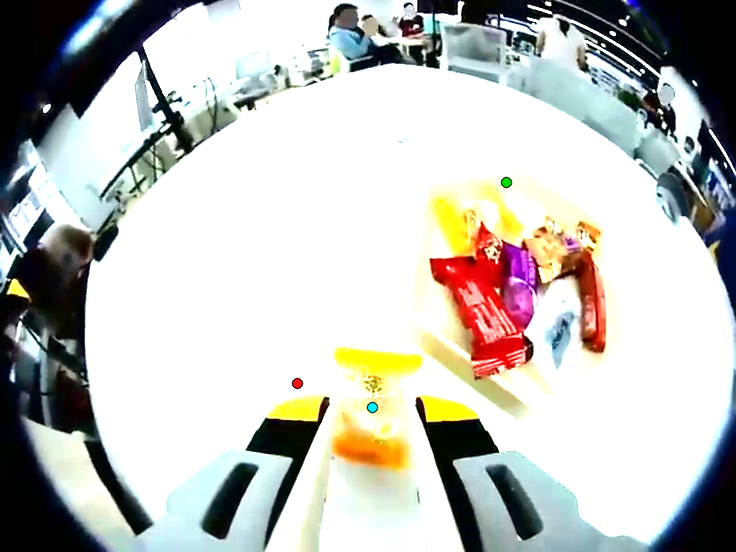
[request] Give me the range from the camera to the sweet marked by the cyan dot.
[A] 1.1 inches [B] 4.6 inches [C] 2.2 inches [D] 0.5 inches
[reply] B
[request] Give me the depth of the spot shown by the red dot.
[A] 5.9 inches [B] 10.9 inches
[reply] A
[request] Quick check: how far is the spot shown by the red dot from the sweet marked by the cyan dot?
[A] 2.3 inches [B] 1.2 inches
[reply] A
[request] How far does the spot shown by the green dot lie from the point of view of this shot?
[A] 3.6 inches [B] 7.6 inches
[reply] B
